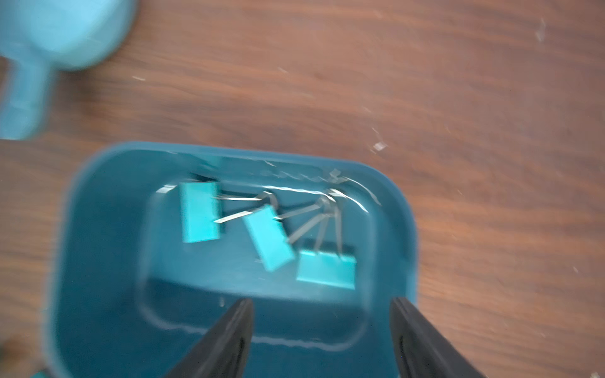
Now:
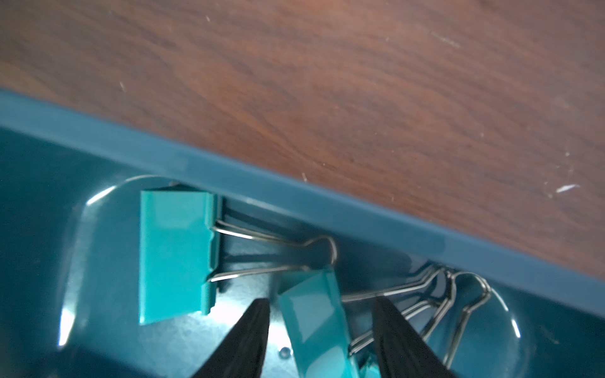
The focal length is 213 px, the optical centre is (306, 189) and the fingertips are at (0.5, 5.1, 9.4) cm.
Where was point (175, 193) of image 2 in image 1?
[195, 185]
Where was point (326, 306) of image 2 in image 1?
[270, 222]
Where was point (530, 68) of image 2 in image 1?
[347, 98]
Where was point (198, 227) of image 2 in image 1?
[208, 199]
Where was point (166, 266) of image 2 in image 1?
[197, 214]
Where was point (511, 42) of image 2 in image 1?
[336, 90]
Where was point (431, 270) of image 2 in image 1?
[322, 198]
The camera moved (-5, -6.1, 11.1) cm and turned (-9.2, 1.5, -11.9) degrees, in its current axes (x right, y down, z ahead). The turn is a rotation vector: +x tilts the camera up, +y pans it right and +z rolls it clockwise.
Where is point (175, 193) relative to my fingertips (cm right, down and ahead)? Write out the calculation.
Same point in image 1: (195, 185)
Lens distortion: small
With the camera's turn undone = (195, 185) rotated by (9.2, -1.5, 11.9) degrees = (192, 126)
Parallax in y = 126 - 193 = -67 px
Pixels from centre = 126 - 189 = -63 px
Depth = (focal length · move down - pixels from centre · move ahead) / parallax = (213 · (-6.1) - (-63) · 11.1) / (-67) = (-1299.3 - (-699.3)) / (-67) = -600 / (-67) = 9.0 cm
Right of the camera = (x - centre x) · depth / focal length = (175 - 306) · 9.0 / 213 = -5.5 cm
Down from the camera = (y - centre y) · depth / focal length = (193 - 189) · 9.0 / 213 = 0.2 cm
Offset = (right, down, depth) - fingertips = (-5.5, 0.2, 9.0) - (0.5, 5.1, 9.4) = (-6.0, -4.9, -0.4) cm
Between the fingers? no
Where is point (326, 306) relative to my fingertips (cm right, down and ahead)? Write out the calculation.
Same point in image 1: (270, 222)
Lens distortion: small
With the camera's turn undone = (270, 222) rotated by (9.2, -1.5, 11.9) degrees = (262, 179)
Parallax in y = 179 - 306 = -127 px
Pixels from centre = 179 - 189 = -10 px
Depth = (focal length · move down - pixels from centre · move ahead) / parallax = (213 · (-6.1) - (-10) · 11.1) / (-127) = (-1299.3 - (-111)) / (-127) = -1188.3 / (-127) = 9.4 cm
Right of the camera ≈ 0.9 cm
Down from the camera ≈ 4.8 cm
Offset = (right, down, depth) - fingertips = (0.9, 4.8, 9.4) - (0.5, 5.1, 9.4) = (0.4, -0.3, 0.0) cm
Between the fingers? yes
